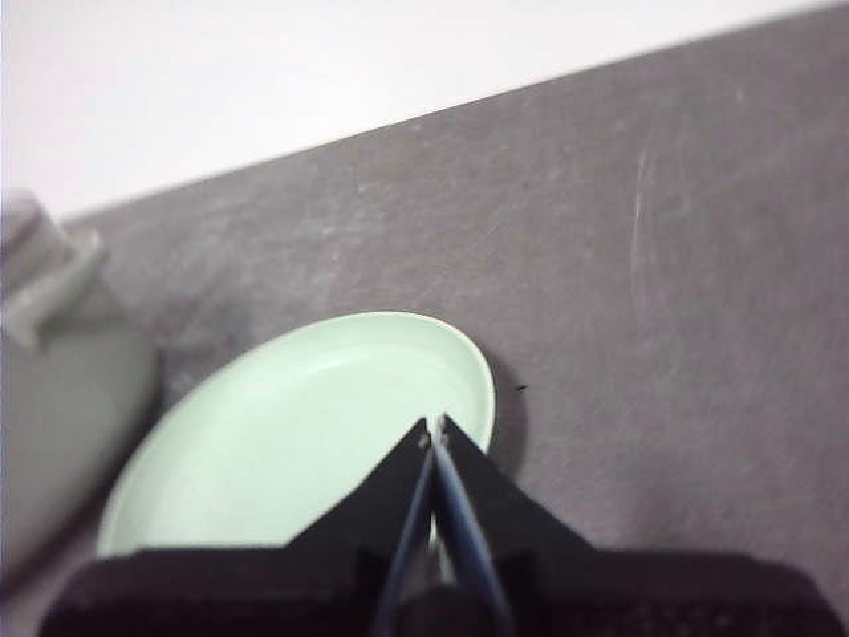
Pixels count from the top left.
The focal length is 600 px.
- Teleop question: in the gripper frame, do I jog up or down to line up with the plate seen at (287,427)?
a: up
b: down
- b
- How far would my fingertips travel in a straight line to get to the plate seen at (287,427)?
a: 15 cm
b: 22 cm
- b
